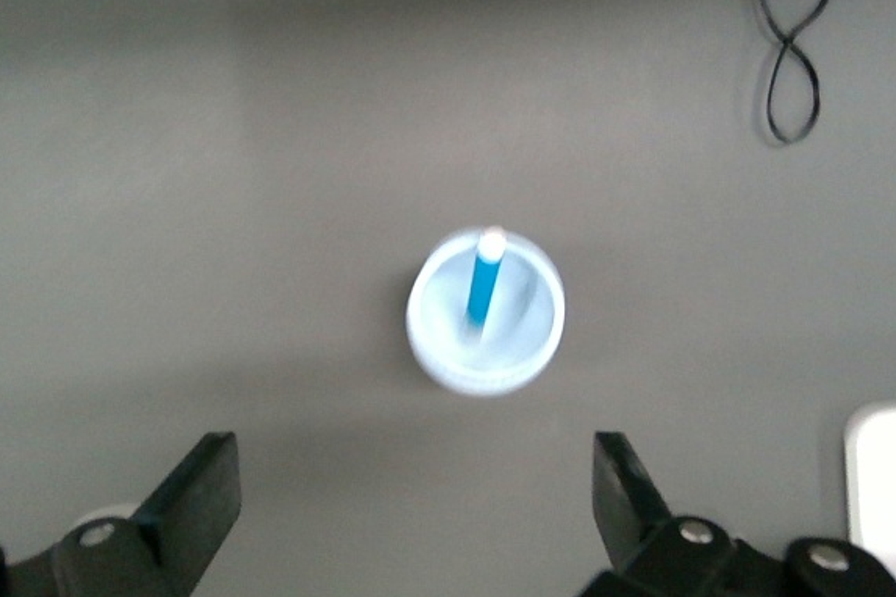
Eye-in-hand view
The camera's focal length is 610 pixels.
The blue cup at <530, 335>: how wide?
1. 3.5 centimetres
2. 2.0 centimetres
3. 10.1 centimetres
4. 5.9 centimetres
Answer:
3. 10.1 centimetres
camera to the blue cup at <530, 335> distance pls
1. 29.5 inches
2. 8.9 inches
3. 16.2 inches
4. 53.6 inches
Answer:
3. 16.2 inches
